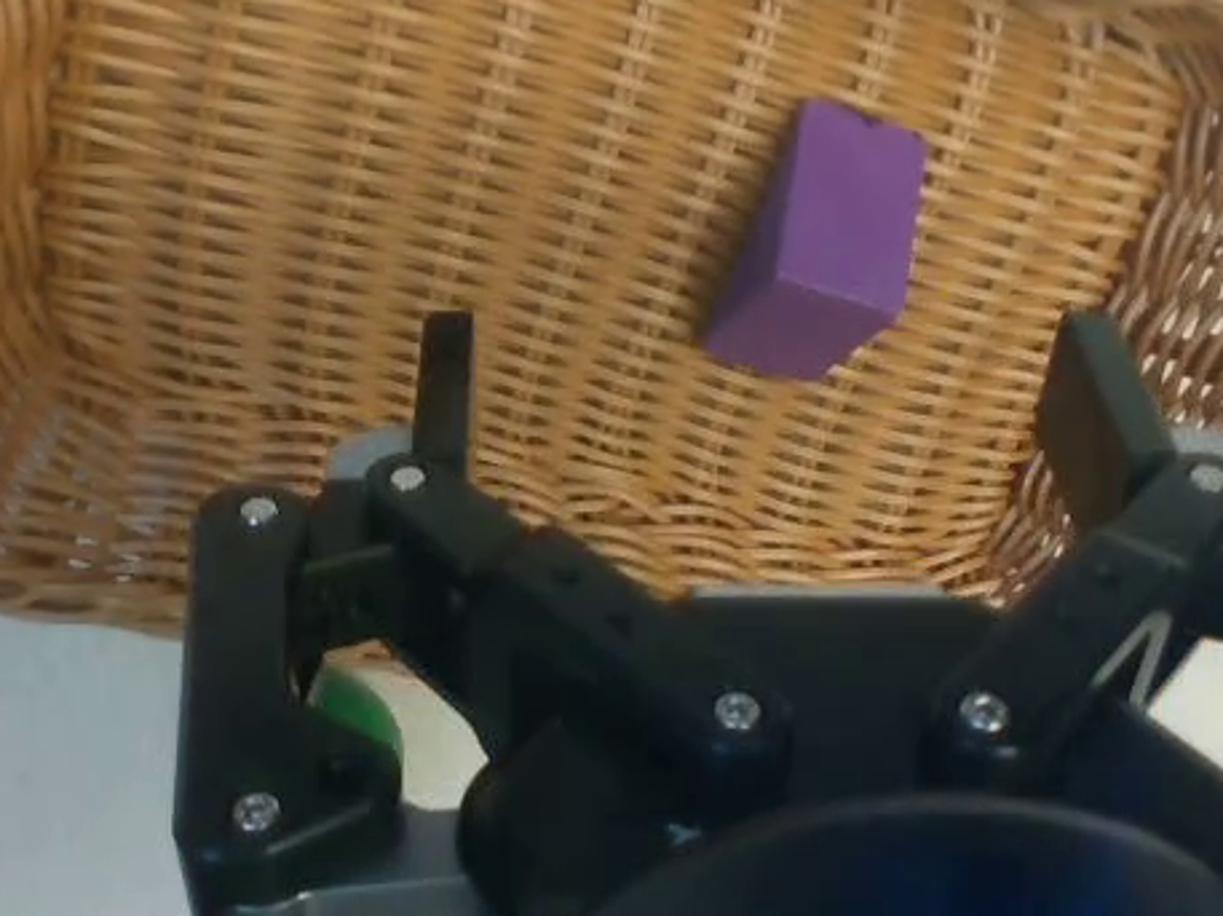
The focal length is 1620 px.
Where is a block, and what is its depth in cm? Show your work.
Location: (820, 234)
Edges: (774, 375), (888, 124)
Apparent span = √((888 - 774)² + (375 - 124)²) = 276 px
Physical span ≈ 6.0 cm
Depth = focal length · physical span / apparent span = 1620 · 6.0 / 276 = 35.2 cm
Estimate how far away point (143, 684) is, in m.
0.416
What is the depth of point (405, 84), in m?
0.336
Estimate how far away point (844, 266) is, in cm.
33.5
